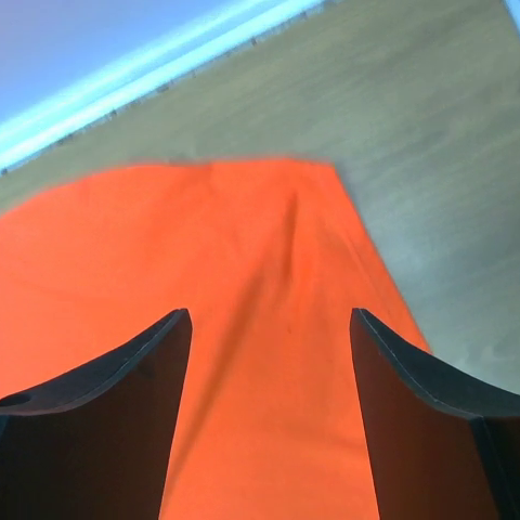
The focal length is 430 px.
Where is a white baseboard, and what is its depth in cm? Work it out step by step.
Position in the image: (176, 54)
Opposite edges: (110, 65), (130, 102)
Size in pixels = sqrt((130 - 110)^2 + (102 - 65)^2) = 42 px
Actual size: about 3.6 cm
Depth = focal length * actual size / size in pixels = 430 * 3.6 / 42 = 36.9 cm
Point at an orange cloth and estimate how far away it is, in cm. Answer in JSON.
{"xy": [259, 246], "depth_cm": 33.8}
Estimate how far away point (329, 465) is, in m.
0.33
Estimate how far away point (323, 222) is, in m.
0.33
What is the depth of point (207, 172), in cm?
34.7
